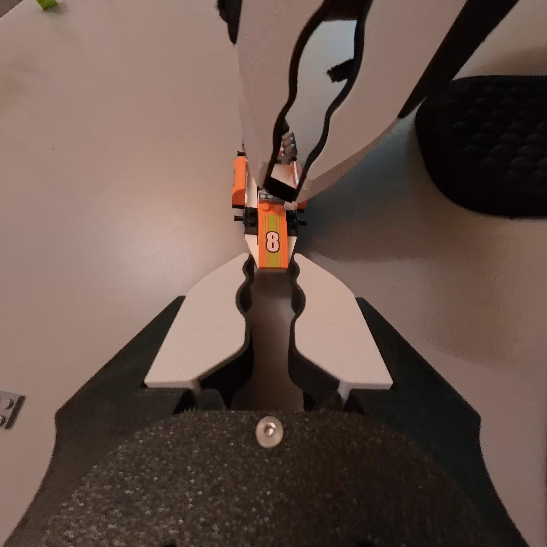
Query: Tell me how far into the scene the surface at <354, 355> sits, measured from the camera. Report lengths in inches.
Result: 2.8in
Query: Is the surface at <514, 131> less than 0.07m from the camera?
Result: no
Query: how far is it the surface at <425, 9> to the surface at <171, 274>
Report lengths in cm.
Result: 16.3cm
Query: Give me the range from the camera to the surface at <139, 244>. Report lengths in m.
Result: 0.158m
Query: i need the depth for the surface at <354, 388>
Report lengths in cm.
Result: 6.2cm
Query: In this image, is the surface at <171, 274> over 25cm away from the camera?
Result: no
